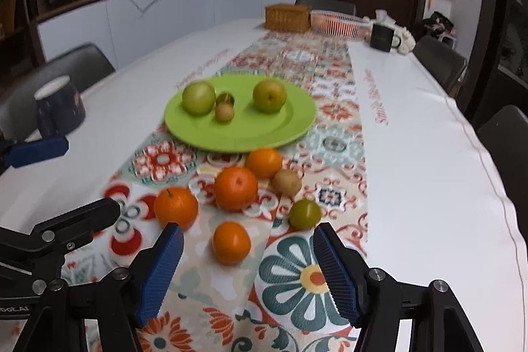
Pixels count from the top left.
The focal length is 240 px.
The dark blue mug seen at [59, 106], compared to the kiwi, appears on the left side in the image.
Sliding the green fruit seen at [305, 213] over to the white basket seen at [340, 22] would move it in the image in this vertical direction: up.
the on-screen vertical direction for getting the kiwi to the wicker box seen at [288, 17] is up
the on-screen vertical direction for getting the dark blue mug seen at [59, 106] to the kiwi is down
Carrying the green fruit seen at [305, 213] to the dark blue mug seen at [59, 106] means a horizontal move to the left in the frame.
